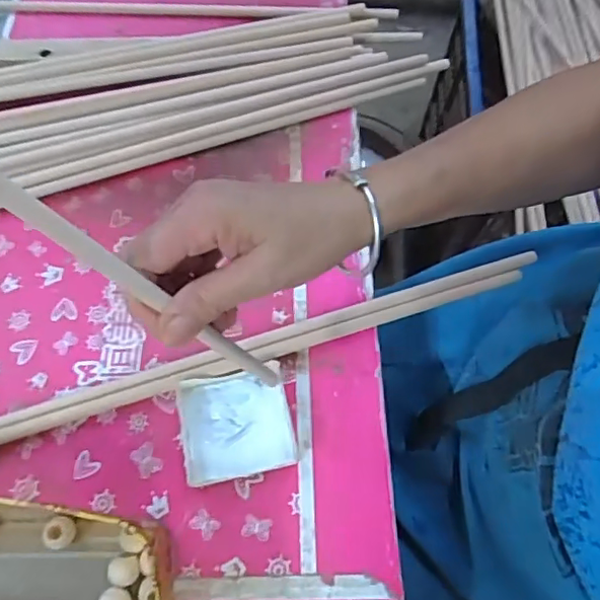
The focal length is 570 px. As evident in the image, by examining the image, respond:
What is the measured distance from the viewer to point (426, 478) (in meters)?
0.506

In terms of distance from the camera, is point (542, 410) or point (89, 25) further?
point (89, 25)

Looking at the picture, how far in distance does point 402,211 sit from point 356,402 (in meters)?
0.166

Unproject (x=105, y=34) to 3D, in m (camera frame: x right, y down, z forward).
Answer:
(-0.197, -0.269, 0.550)

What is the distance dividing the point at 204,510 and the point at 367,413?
131mm

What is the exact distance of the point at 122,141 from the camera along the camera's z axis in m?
0.495

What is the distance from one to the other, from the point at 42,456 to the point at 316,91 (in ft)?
1.224

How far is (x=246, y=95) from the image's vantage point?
507mm

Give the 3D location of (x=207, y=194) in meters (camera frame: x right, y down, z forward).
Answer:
(-0.048, -0.055, 0.286)

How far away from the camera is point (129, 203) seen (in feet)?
1.606

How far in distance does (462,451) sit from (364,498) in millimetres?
125

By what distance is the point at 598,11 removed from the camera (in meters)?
0.942

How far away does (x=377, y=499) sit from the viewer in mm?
401

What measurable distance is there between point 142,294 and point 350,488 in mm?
212

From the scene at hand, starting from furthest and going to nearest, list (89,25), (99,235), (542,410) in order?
(89,25) → (99,235) → (542,410)

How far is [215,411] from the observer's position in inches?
16.39

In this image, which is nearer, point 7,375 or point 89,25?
point 7,375

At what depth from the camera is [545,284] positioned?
1.561 feet

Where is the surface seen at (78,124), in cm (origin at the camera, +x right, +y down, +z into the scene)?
(-20.1, -16.0, 49.6)

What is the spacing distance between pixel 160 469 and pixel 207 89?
330 mm

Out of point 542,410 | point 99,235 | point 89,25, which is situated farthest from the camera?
point 89,25

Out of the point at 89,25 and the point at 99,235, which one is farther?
the point at 89,25

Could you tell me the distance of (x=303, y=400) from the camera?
425 millimetres
